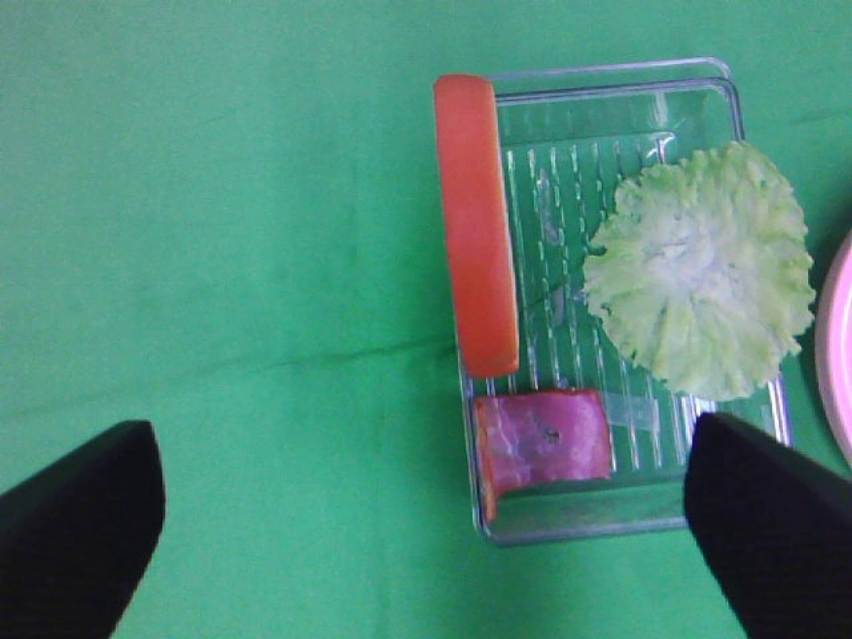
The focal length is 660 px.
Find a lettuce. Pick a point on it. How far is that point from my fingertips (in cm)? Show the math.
Where the fingertips would meet: at (422, 463), depth: about 12.1 cm
Lettuce: at (699, 292), depth: about 30.8 cm
Forward = object depth - fingertip depth = 30.8 - 12.1 = 18.7 cm
Right of the fingertips: about 12.9 cm
Down from the fingertips: about -3.1 cm
Distance = sqrt(forward^2 + right^2 + down^2) = sqrt(18.7^2 + 12.9^2 + (-3.1)^2) = 22.9 cm
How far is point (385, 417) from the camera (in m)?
0.32
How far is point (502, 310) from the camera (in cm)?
20.5
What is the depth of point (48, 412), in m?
0.31
